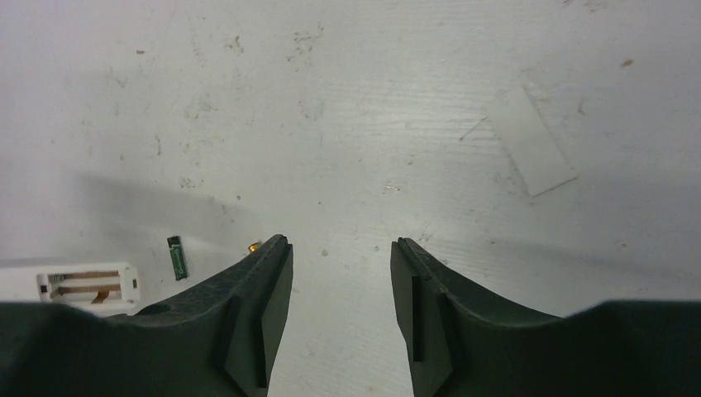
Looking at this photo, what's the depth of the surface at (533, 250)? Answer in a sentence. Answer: It's roughly 213 mm from the lens.
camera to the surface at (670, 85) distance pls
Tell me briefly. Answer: 179 mm from the camera.
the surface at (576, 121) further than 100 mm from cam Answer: Yes
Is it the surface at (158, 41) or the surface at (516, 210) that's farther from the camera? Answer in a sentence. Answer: The surface at (158, 41) lies farther out.
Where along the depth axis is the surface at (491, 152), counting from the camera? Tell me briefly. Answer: Maybe 219 mm.
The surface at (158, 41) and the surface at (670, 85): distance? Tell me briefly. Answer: Somewhere around 390 mm.
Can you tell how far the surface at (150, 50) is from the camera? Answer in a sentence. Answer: The surface at (150, 50) sits about 345 mm away.
